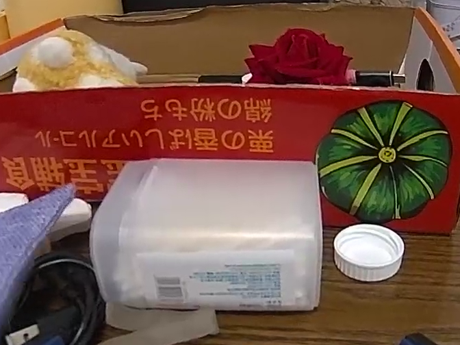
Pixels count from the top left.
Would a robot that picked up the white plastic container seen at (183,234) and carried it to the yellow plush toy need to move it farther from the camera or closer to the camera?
Farther
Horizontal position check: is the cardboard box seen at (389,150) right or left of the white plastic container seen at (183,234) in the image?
Right
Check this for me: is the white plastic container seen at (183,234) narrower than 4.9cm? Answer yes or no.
No
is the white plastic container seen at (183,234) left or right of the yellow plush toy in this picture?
Right
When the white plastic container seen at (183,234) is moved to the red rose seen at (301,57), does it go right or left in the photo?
Right
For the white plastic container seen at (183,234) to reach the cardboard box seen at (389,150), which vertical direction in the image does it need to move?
Up
